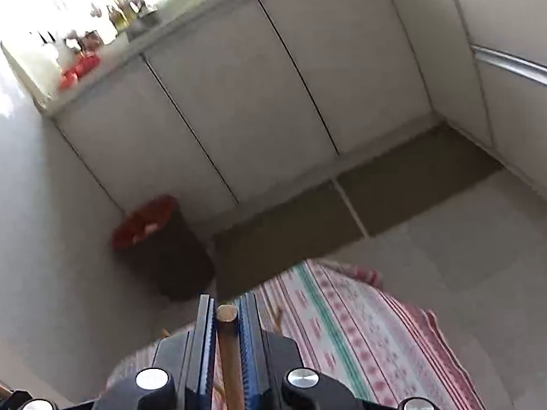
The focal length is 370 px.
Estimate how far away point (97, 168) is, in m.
1.295
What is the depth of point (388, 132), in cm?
124.4
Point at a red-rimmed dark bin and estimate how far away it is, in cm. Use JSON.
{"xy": [159, 245], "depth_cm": 112.8}
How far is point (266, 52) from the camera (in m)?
1.092
